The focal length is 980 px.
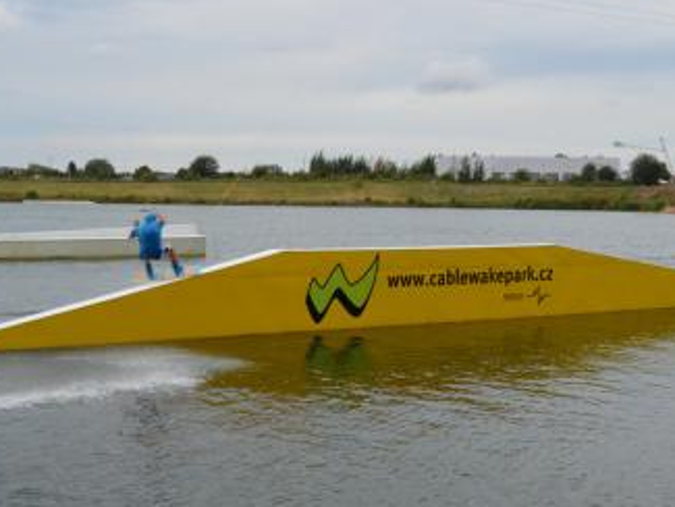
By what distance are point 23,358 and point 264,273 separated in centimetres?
521

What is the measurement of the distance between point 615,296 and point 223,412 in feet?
47.8

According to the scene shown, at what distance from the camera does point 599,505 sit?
9265 millimetres

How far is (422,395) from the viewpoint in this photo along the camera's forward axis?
13.8 m

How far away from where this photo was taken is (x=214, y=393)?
44.4 ft

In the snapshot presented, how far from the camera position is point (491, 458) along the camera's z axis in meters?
10.7

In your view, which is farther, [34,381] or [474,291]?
[474,291]

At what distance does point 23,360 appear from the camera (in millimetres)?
15577

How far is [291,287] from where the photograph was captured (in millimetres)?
19582

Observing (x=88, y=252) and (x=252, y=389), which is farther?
(x=88, y=252)

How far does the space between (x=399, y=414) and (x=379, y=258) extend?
8419mm

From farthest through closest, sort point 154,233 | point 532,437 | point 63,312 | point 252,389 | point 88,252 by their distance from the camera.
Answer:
point 88,252 → point 154,233 → point 63,312 → point 252,389 → point 532,437

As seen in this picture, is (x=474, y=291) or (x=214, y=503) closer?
(x=214, y=503)

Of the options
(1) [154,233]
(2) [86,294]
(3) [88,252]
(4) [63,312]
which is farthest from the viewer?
(3) [88,252]

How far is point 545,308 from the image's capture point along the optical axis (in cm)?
2314

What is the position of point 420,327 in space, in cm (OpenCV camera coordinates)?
(177, 157, 2110)

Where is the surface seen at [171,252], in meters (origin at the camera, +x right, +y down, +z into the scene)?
(-3.42, -0.02, 20.05)

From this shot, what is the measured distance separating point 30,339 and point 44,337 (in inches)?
9.6

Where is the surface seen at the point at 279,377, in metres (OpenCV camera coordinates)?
(-0.89, 1.88, 14.95)

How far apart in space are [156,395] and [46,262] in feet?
79.8

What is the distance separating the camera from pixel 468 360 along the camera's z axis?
55.6 ft

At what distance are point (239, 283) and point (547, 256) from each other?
26.6 feet

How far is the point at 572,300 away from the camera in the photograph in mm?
23575
